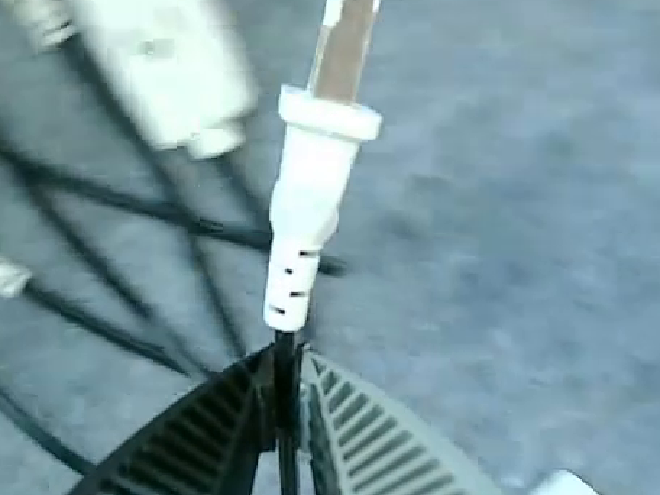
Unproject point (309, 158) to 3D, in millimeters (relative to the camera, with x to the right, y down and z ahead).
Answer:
(-4, -15, 111)

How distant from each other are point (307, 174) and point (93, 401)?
0.494ft

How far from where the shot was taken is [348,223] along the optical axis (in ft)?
0.66

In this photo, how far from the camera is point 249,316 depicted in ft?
0.69

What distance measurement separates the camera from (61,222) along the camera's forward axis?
0.20 metres

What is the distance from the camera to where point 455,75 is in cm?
18.8

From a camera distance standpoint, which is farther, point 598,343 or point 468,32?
point 598,343

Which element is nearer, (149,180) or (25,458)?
(149,180)

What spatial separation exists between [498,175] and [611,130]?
0.03 metres

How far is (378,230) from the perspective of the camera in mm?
201

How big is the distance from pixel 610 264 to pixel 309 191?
124 millimetres

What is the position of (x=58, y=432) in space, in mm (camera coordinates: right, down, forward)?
(-96, 65, 227)

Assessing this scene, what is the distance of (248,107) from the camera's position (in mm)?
193

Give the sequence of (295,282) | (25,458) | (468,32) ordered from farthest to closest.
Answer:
1. (25,458)
2. (468,32)
3. (295,282)

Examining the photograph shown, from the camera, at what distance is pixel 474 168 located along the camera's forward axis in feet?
0.64

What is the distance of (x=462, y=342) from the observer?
0.21m

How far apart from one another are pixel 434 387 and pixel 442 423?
0.045ft

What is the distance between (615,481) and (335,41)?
186 millimetres

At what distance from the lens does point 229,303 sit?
210 millimetres

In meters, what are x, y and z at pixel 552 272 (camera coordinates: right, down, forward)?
(0.068, 0.008, 0.202)

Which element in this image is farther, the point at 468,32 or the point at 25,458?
the point at 25,458

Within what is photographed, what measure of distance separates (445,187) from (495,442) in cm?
8.9

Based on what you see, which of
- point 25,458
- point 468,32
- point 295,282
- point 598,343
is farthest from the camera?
point 25,458
